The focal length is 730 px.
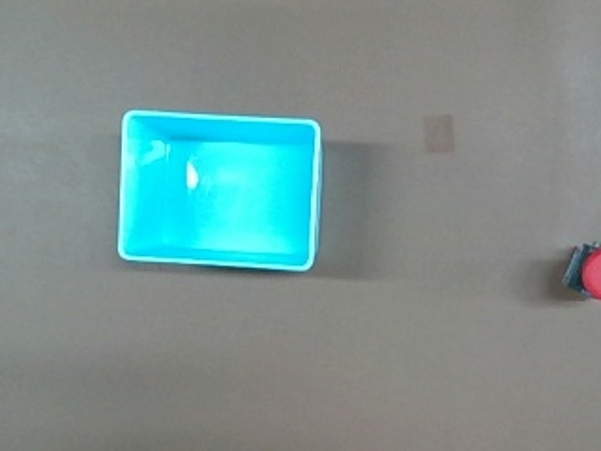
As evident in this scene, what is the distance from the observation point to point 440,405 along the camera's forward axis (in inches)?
22.84

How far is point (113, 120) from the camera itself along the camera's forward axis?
24.70 inches

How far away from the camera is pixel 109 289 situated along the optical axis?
62.5cm

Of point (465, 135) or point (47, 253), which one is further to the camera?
point (47, 253)

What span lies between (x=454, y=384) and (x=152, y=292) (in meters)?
0.261

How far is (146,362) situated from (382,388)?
0.652 ft

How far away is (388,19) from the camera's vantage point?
0.594 metres

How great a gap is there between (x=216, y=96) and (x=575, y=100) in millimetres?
290

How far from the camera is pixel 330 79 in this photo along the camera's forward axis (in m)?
0.601

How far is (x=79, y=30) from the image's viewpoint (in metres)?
0.633

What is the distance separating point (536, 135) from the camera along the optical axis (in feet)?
1.884

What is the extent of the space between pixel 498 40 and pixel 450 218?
0.481ft

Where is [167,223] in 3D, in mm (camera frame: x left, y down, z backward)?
(107, 0, -614)

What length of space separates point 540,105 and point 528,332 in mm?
183

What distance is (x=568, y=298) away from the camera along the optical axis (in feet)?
1.859

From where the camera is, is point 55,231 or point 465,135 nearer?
point 465,135

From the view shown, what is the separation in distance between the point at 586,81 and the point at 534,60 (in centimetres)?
4.5

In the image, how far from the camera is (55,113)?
0.635 meters

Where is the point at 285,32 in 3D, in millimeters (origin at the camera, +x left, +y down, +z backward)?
(10, -154, -607)

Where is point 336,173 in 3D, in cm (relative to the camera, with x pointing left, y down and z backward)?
(-3.0, -4.2, -59.8)

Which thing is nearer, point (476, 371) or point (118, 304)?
point (476, 371)
